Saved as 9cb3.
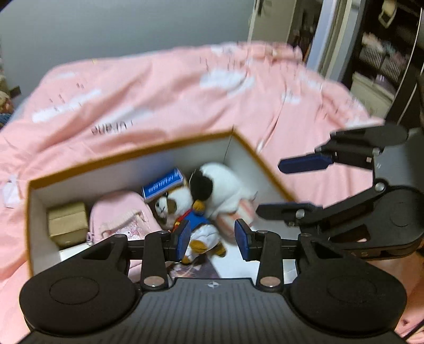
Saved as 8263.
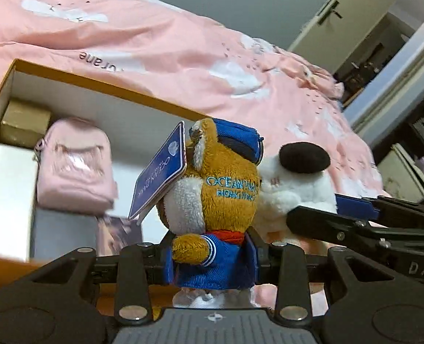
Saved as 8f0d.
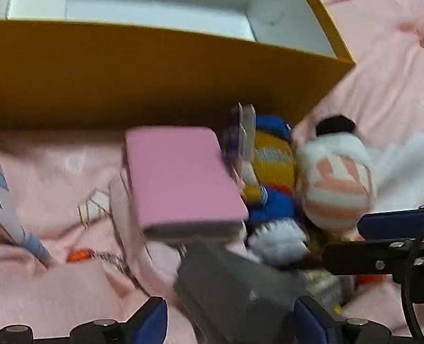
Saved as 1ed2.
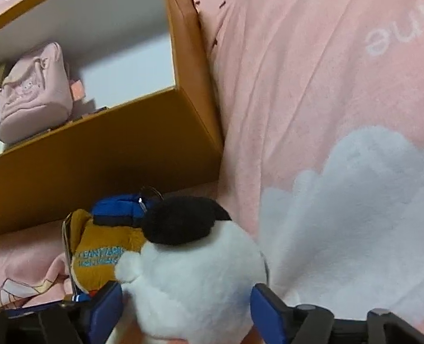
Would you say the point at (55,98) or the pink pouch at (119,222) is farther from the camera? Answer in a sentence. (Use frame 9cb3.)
It would be the point at (55,98).
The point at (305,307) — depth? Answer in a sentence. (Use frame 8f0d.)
The depth is 4.7 in.
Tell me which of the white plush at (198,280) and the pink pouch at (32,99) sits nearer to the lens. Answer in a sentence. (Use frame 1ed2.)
The white plush is closer.
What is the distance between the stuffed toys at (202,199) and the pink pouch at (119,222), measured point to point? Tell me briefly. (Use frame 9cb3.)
approx 4.3 in
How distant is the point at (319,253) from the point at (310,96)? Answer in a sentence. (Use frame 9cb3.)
My estimate is 29.4 in.
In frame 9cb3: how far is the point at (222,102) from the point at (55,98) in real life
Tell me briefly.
22.6 in or so.
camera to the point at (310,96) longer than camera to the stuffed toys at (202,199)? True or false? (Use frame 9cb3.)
true
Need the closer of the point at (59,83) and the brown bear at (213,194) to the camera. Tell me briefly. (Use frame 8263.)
Should be the brown bear at (213,194).
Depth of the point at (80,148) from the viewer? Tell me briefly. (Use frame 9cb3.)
13.0 in, roughly.
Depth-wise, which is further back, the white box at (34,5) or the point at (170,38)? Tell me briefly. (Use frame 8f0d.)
Probably the white box at (34,5).
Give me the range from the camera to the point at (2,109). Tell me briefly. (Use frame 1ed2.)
Around 12.4 in.
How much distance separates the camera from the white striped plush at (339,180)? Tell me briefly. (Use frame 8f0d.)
10.7 in, roughly.
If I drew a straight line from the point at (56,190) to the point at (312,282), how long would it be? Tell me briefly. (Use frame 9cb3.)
Around 10.7 in, point to point.
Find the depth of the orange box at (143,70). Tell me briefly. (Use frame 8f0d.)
Somewhere near 11.1 in.
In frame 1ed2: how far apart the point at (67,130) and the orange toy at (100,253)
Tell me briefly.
Looks like 3.1 in.
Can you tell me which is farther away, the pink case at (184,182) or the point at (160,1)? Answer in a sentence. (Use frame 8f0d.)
The point at (160,1), it's more distant.
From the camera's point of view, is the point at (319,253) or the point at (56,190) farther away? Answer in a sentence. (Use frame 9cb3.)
I'd go with the point at (56,190).
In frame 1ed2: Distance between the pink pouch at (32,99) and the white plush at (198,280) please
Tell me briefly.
About 10.9 in, straight-line.
